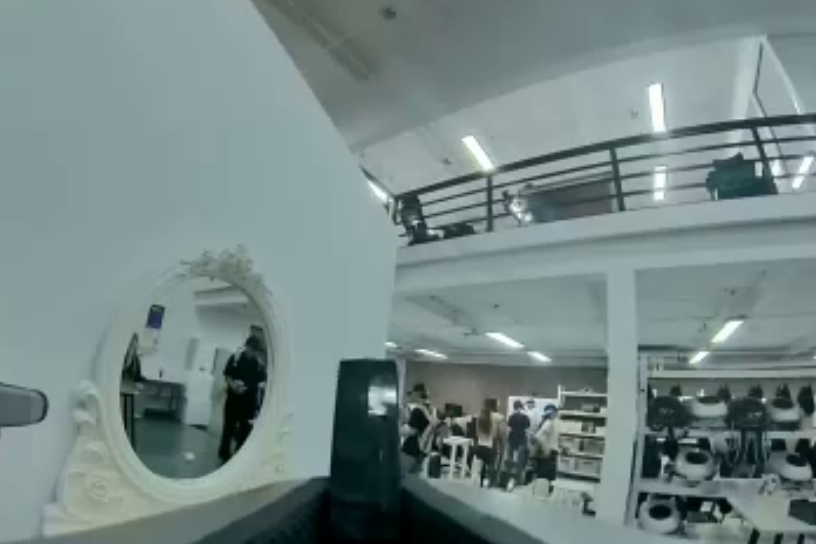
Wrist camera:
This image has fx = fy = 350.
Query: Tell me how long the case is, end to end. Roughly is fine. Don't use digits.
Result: Fifty-six millimetres
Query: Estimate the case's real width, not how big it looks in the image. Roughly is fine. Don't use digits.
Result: Twenty millimetres
